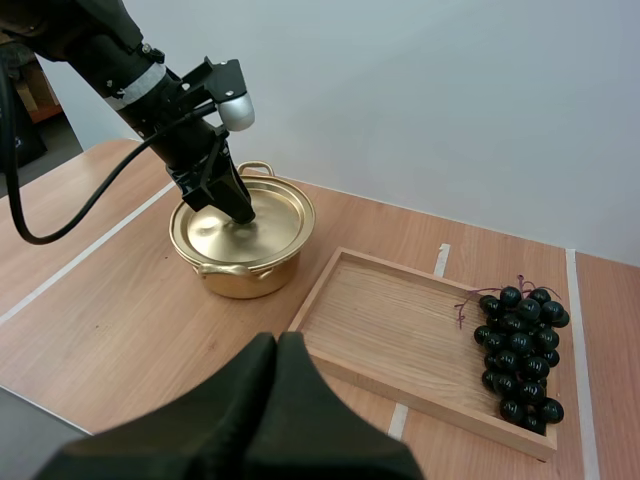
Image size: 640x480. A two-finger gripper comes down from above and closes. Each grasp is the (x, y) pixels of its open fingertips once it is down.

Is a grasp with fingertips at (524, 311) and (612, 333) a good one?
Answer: No

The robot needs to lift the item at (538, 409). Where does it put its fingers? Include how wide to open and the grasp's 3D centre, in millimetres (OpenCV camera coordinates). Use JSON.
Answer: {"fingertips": [[468, 338], [564, 373]], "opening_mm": 90, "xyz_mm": [188, 109, 376]}

